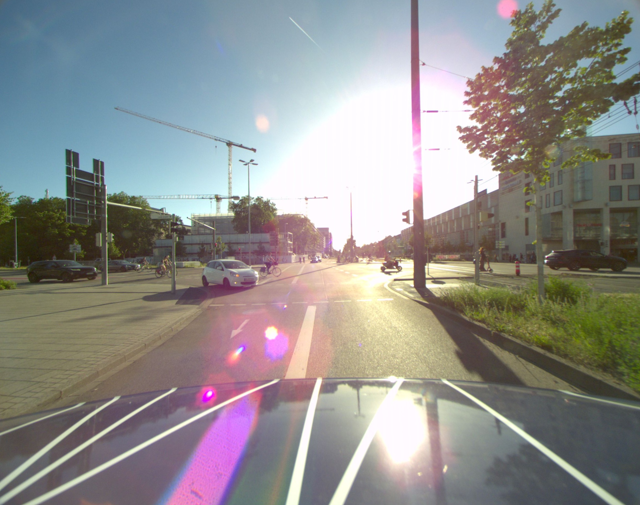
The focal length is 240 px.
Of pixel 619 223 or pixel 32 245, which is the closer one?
pixel 619 223

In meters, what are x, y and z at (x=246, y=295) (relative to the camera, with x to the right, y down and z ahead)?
(-3.23, 1.91, 10.63)

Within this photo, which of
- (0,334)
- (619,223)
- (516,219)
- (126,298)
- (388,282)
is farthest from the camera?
(516,219)

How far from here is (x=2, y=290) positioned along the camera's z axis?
41.6 ft

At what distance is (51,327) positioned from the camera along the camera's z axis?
5914 millimetres

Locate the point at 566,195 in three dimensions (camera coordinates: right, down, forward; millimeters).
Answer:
(41997, -9623, 41529)

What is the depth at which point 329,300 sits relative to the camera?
893cm

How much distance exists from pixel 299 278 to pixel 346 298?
8.50m

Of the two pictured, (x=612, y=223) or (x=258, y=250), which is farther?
(x=258, y=250)

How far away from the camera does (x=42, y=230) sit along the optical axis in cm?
6513

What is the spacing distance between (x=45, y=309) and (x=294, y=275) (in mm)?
13881

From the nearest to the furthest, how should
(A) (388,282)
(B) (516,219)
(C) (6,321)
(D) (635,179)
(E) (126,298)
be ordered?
(C) (6,321) < (E) (126,298) < (A) (388,282) < (D) (635,179) < (B) (516,219)

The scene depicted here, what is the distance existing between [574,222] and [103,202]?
217ft

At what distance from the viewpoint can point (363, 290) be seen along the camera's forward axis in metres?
10.7

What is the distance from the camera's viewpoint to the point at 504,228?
57.7 metres

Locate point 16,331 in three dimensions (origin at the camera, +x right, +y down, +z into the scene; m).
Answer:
(-7.08, 1.85, 5.60)

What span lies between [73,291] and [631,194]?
70839mm

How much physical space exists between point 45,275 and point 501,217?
250 ft

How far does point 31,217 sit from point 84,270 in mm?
72950

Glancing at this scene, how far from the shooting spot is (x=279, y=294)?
10.5m

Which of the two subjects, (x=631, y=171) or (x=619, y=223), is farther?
(x=619, y=223)

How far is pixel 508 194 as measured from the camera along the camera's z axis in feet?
183

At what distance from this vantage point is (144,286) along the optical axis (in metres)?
14.7
